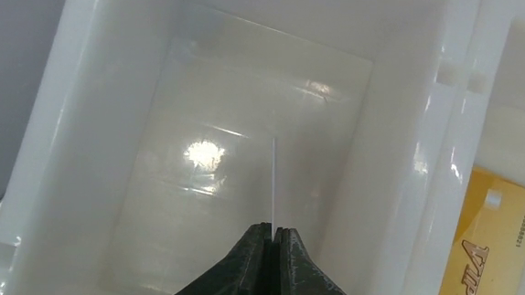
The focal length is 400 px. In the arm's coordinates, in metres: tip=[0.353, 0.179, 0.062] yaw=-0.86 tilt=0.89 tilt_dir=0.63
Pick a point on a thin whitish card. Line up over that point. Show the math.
Thin whitish card: at (274, 182)
Spot straight below the gripper: (269, 222)
Gap right in the image ≈ 0.002 m
Gap up in the image ≈ 0.021 m
Image right, in the arm's axes = (cos(yaw), sin(yaw)) = (cos(-0.86), sin(-0.86)) = (0.652, -0.758)
Image up, in the arm's axes = (-sin(yaw), cos(yaw)) = (0.758, 0.652)
Move = gap right × image right + gap up × image up = 0.002 × (0.652, -0.758) + 0.021 × (0.758, 0.652) = (0.017, 0.012) m
Goal = tip + move = (0.353, 0.179) + (0.017, 0.012) = (0.370, 0.191) m
Distance to move = √(0.017² + 0.012²) = 0.021 m
Already lined up (within 0.02 m)? 0.021 ≥ 0.02, so no
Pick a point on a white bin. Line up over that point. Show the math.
White bin: at (445, 110)
Spot straight below the gripper: (269, 222)
Gap right in the image ≈ 0.052 m
Gap up in the image ≈ 0.042 m
Image right, in the arm's axes = (cos(yaw), sin(yaw)) = (cos(-0.86), sin(-0.86)) = (0.652, -0.758)
Image up, in the arm's axes = (-sin(yaw), cos(yaw)) = (0.758, 0.652)
Move = gap right × image right + gap up × image up = 0.052 × (0.652, -0.758) + 0.042 × (0.758, 0.652) = (0.066, -0.012) m
Goal = tip + move = (0.353, 0.179) + (0.066, -0.012) = (0.419, 0.167) m
Distance to move = √(0.066² + (-0.012)²) = 0.067 m
Already lined up (within 0.02 m)? 0.067 ≥ 0.02, so no
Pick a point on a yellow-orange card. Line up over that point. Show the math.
Yellow-orange card: at (490, 245)
Spot straight below the gripper: (269, 222)
Gap right in the image ≈ 0.115 m
Gap up in the image ≈ -0.012 m
Image right, in the arm's axes = (cos(yaw), sin(yaw)) = (cos(-0.86), sin(-0.86)) = (0.652, -0.758)
Image up, in the arm's axes = (-sin(yaw), cos(yaw)) = (0.758, 0.652)
Move = gap right × image right + gap up × image up = 0.115 × (0.652, -0.758) + (-0.012) × (0.758, 0.652) = (0.066, -0.095) m
Goal = tip + move = (0.353, 0.179) + (0.066, -0.095) = (0.419, 0.084) m
Distance to move = √(0.066² + (-0.095)²) = 0.116 m
Already lined up (within 0.02 m)? 0.116 ≥ 0.02, so no
